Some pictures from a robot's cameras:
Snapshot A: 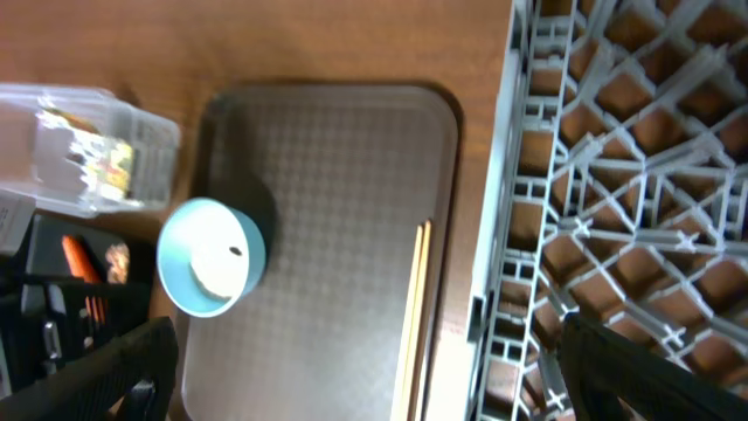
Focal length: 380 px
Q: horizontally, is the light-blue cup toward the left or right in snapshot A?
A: left
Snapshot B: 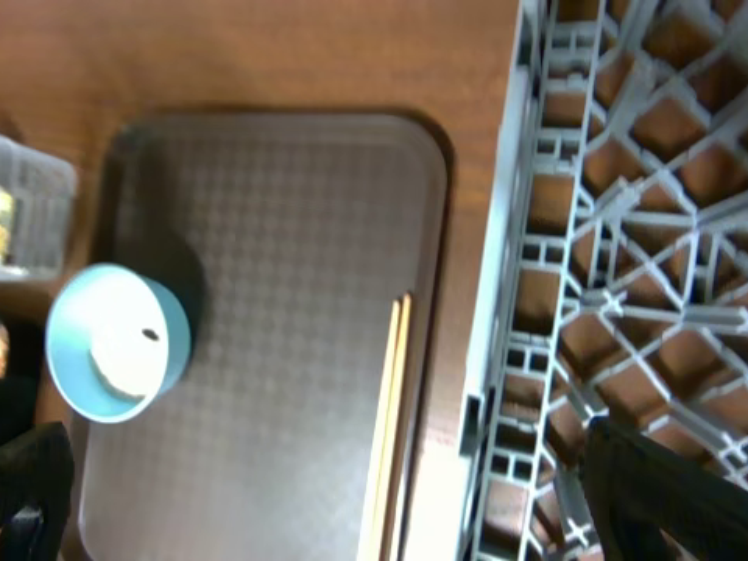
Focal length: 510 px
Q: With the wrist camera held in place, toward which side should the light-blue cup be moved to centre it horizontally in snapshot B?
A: right
